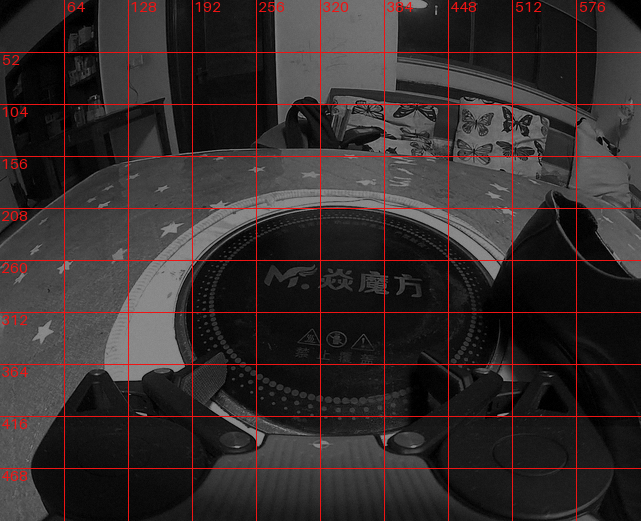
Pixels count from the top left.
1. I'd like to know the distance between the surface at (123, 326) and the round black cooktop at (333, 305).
6in
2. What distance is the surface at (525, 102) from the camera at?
69in
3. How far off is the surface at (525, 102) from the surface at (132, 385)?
114in
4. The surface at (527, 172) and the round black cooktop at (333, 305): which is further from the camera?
The surface at (527, 172)
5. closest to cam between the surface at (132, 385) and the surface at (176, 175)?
The surface at (132, 385)
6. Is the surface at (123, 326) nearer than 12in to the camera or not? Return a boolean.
True
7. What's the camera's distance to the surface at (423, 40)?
68in
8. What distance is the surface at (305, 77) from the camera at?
63in
